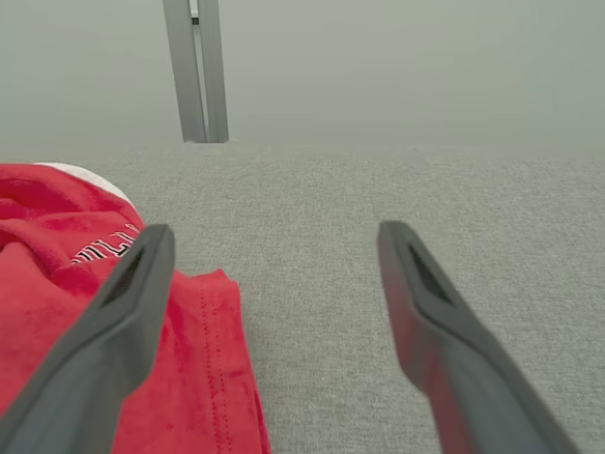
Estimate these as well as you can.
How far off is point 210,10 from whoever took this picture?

Roughly 70.9 centimeters

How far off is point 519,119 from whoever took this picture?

Roughly 78.5 centimeters

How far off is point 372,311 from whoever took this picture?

Roughly 28.7 centimeters

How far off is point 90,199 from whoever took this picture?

Roughly 33.1 centimeters

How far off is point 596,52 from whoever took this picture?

Roughly 72.9 centimeters

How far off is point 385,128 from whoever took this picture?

Roughly 79.8 centimeters

